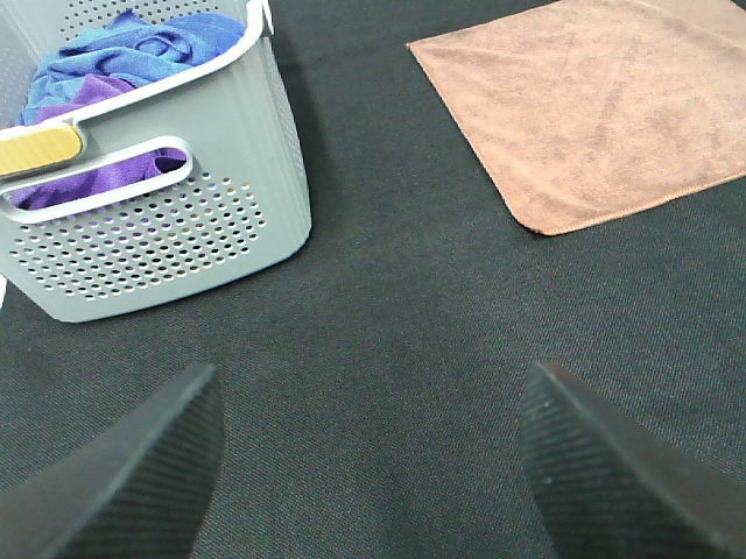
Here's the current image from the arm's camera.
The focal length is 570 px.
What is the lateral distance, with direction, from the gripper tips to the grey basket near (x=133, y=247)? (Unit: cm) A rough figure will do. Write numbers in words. Left sixteen centimetres
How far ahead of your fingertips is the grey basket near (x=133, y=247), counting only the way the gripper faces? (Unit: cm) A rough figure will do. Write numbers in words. Twenty-nine centimetres
